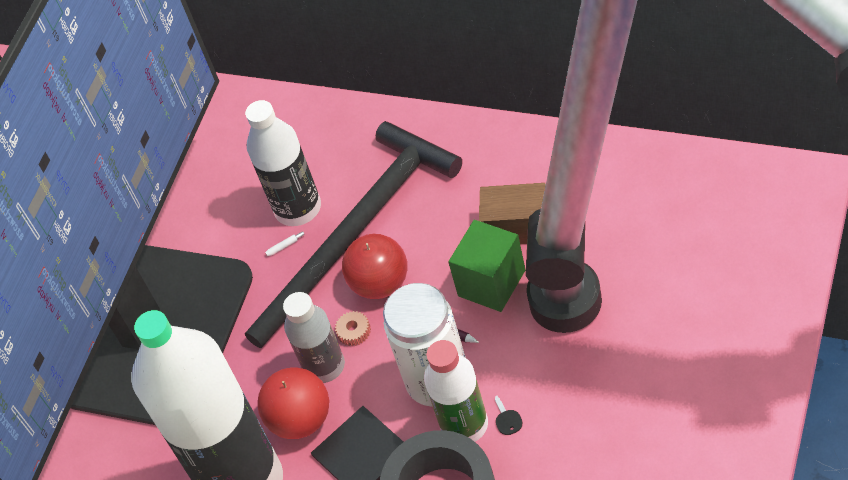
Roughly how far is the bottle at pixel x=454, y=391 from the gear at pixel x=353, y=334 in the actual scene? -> 0.21 m.
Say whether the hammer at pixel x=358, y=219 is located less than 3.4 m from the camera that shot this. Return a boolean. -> True
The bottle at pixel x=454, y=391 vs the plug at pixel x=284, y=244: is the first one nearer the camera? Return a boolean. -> True
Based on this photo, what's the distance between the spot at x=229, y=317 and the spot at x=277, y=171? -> 0.17 m.
